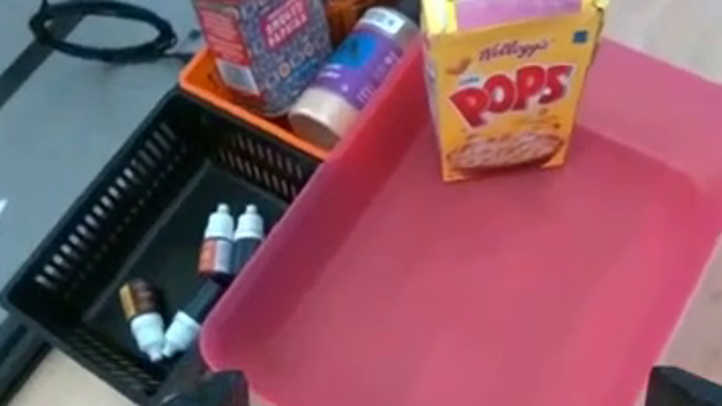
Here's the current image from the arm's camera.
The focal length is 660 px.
### distance from camera to the spot at (x=716, y=217)?
33.6 cm

### distance from camera to the black basket seen at (x=162, y=249)?
40.3 cm

### distance from camera to the spot at (x=262, y=196)?
41.1 cm

### distance from camera to the tray seen at (x=478, y=311)?
36.2 cm

